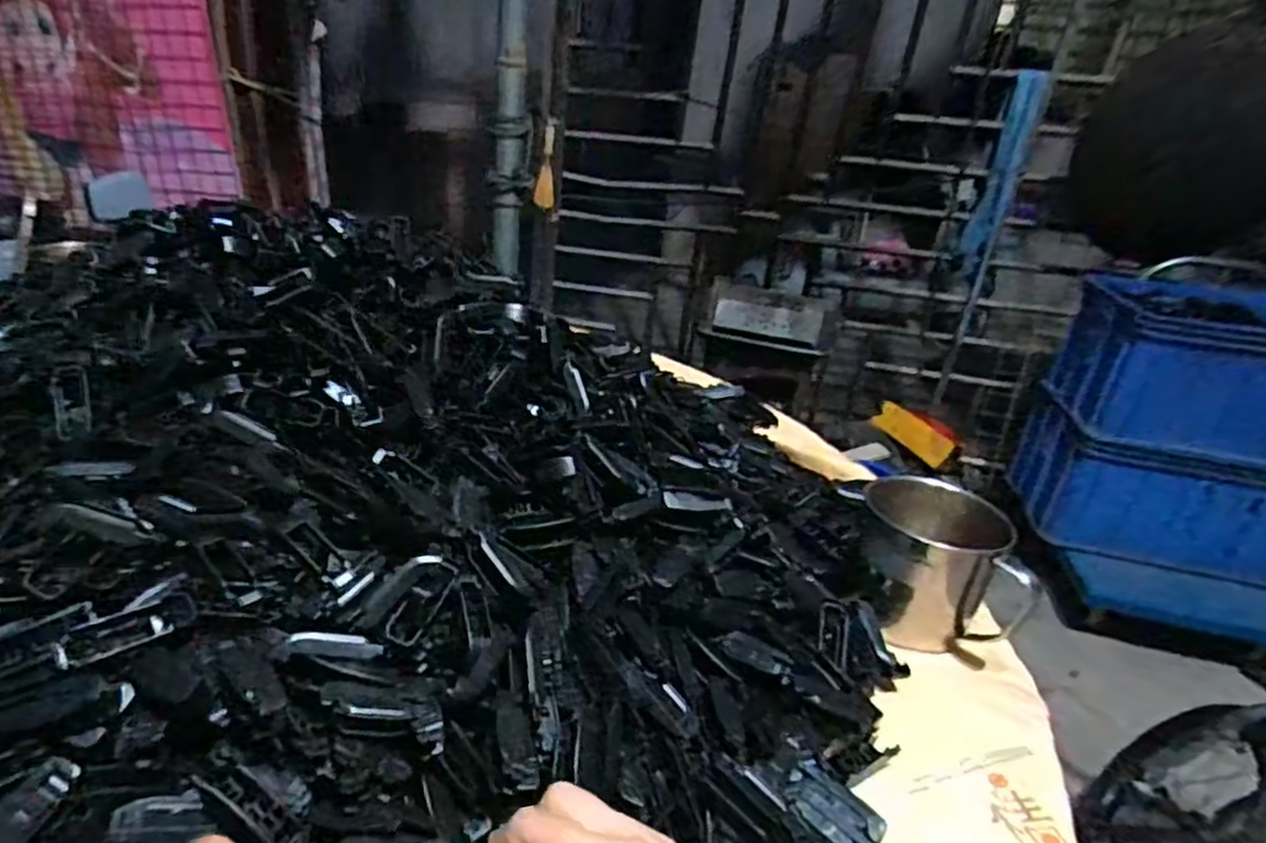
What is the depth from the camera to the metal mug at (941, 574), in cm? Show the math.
Edges: (871, 569), (1026, 569)
True size parallel to the image plane ≈ 10.8 cm
Apparent size = 1026 − 871 = 155 px
Focal length ≈ 740 px
Depth = focal length × true size ÷ apparent size = 740 × 10.8 ÷ 155 = 51.6 cm
